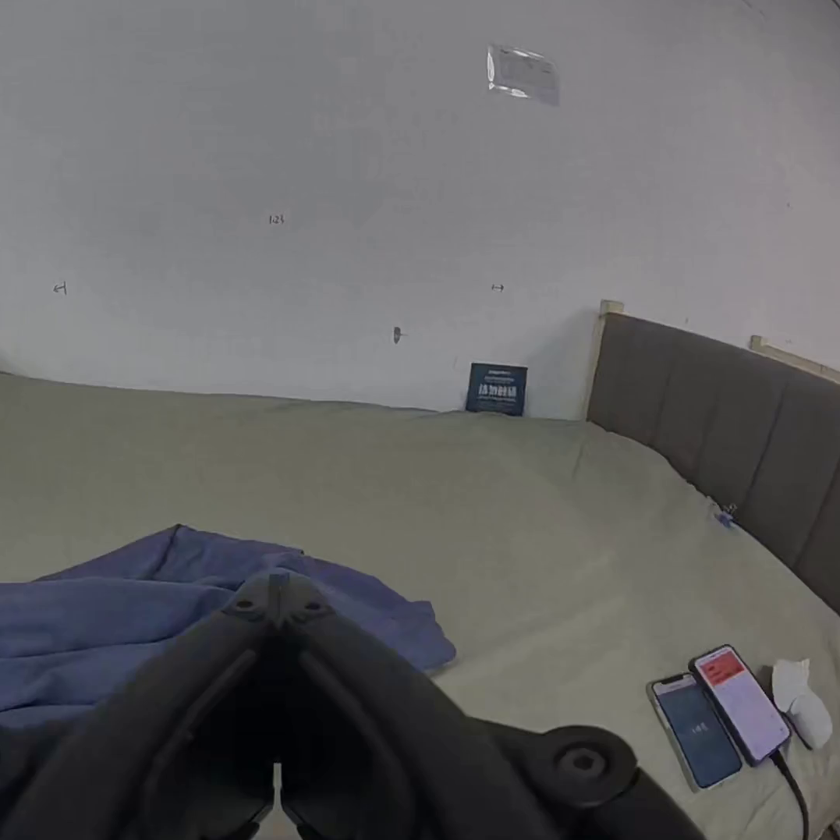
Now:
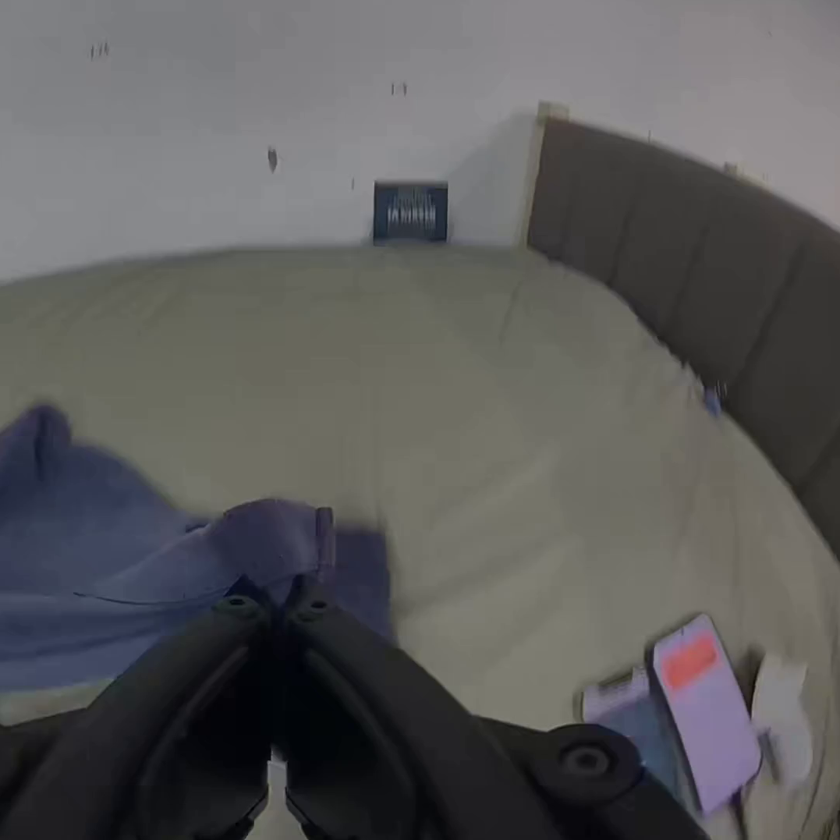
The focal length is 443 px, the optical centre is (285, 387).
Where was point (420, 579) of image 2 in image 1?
[536, 611]
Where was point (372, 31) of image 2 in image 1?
[481, 239]
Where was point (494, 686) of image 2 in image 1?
[591, 671]
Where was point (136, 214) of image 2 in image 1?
[278, 360]
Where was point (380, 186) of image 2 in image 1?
[475, 366]
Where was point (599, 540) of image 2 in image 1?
[646, 596]
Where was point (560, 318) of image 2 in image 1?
[613, 469]
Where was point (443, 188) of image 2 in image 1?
[523, 371]
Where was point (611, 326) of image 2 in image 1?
[651, 473]
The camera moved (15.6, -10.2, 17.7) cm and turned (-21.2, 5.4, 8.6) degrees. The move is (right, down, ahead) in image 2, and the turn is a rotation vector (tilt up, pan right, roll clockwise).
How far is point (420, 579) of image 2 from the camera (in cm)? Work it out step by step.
In image 1: (536, 611)
Lens distortion: too large to triangulate
Estimated depth: about 30.4 cm
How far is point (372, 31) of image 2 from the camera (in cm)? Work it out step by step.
In image 1: (481, 239)
Lens distortion: too large to triangulate
Estimated depth: about 68.8 cm
